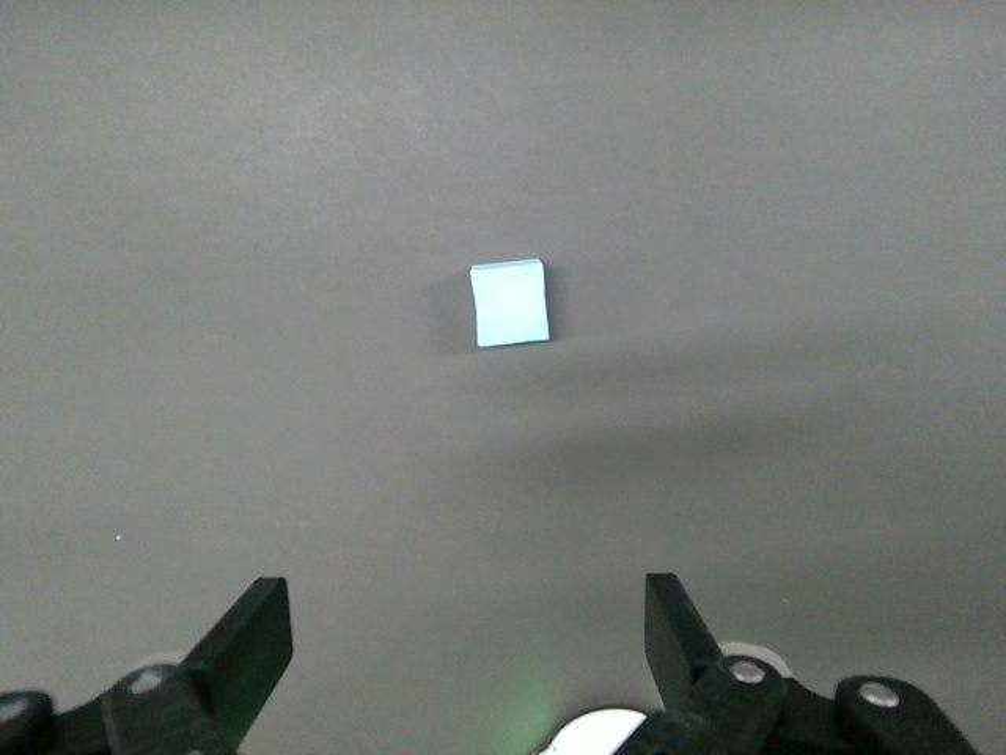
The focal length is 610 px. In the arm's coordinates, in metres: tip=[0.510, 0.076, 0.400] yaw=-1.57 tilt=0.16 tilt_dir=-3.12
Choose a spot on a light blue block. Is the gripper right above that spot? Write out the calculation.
Light blue block: pixel (511, 304)
Going straight down, the gripper lands at: (494, 344)
Error right in the picture ≈ 0.016 m
Error up in the picture ≈ 0.042 m
Picture right, in the arm's axes = (cos(yaw), sin(yaw)) = (cos(-1.57), sin(-1.57)) = (0.001, -1.000)
Picture up, in the arm's axes = (-sin(yaw), cos(yaw)) = (1.000, 0.001)
Move = error right * picture right + error up * picture up = 0.016 * (0.001, -1.000) + 0.042 * (1.000, 0.001) = (0.042, -0.016) m
Goal = tip + move = (0.510, 0.076) + (0.042, -0.016) = (0.552, 0.060) m
Length of the move = sqrt(0.042^2 + (-0.016)^2) = 0.045 m
Lined up (within 0.02 m)? 0.045 >= 0.02, so no
